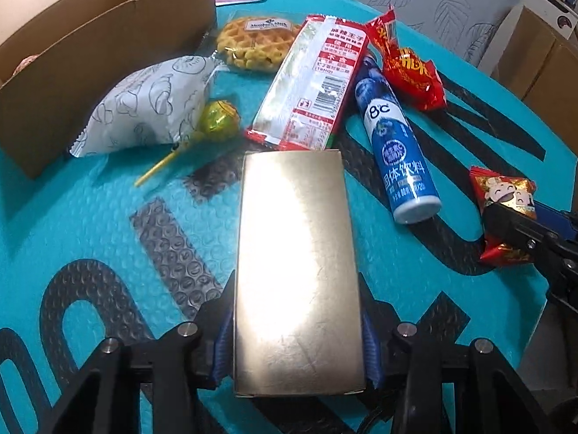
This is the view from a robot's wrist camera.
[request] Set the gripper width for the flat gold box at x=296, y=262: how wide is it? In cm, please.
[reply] 4.2 cm
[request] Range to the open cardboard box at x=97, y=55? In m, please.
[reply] 0.140 m
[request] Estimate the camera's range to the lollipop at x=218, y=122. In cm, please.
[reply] 16.2 cm
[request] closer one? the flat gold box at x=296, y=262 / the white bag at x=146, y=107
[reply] The flat gold box
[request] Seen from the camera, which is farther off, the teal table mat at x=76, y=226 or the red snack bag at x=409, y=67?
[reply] The red snack bag
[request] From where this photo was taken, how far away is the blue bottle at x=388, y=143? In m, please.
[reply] 0.152 m
